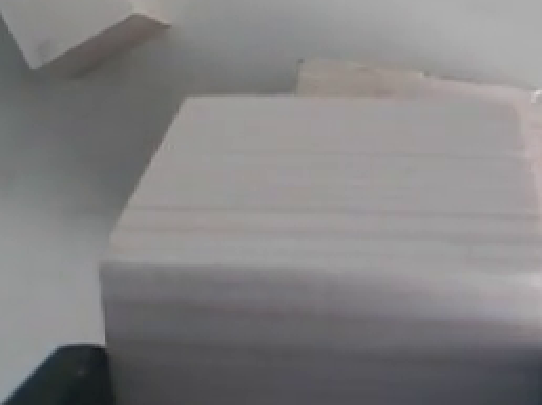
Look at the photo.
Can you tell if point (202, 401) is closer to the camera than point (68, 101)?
Yes.
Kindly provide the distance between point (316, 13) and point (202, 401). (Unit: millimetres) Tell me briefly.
Point (202, 401) lies at a distance from point (316, 13) of about 245 mm.
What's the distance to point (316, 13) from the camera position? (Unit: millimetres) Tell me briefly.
Relative to the camera, point (316, 13) sits at a depth of 344 mm.
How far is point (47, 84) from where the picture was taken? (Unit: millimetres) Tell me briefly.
From where the picture was taken, point (47, 84) is about 364 mm away.
